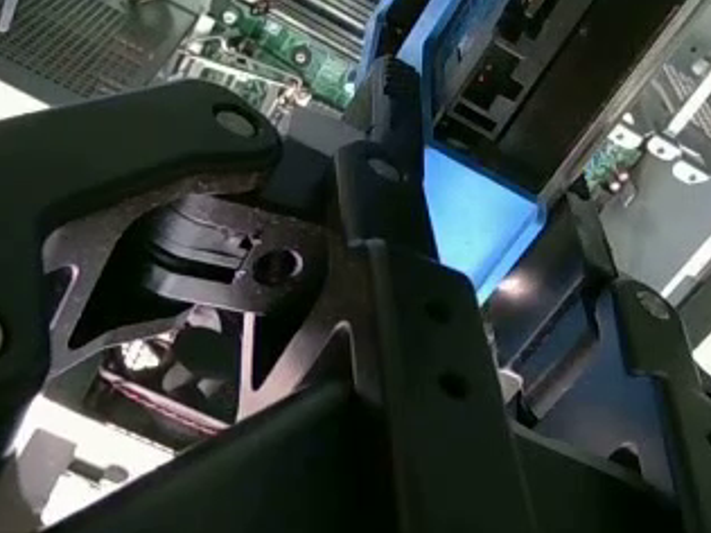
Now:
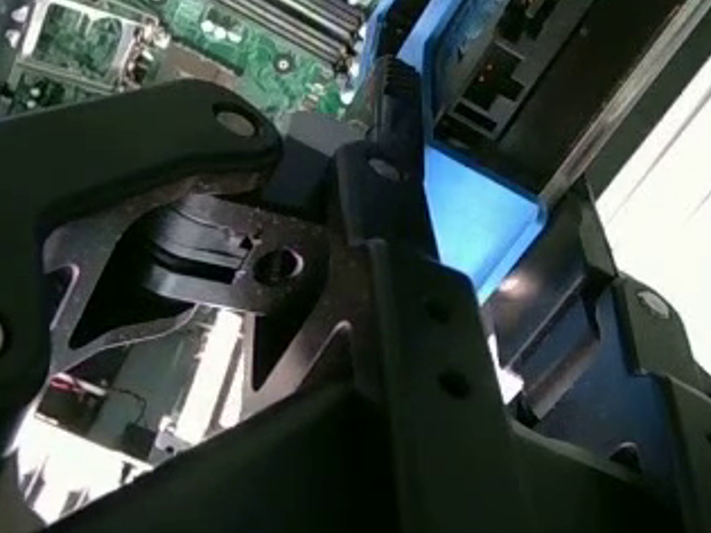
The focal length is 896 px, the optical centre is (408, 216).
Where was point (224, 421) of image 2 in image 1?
hidden
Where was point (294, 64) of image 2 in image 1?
hidden
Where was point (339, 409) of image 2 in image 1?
on the gripper
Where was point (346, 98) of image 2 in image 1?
hidden
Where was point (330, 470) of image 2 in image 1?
on the gripper
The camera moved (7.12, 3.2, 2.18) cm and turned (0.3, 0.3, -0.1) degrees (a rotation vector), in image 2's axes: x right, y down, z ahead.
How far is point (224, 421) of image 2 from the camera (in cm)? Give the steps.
Same point in image 1: hidden, so can't triangulate
Depth: about 49.1 cm
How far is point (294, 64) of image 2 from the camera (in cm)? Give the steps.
Same point in image 1: hidden, so can't triangulate
Depth: about 48.5 cm
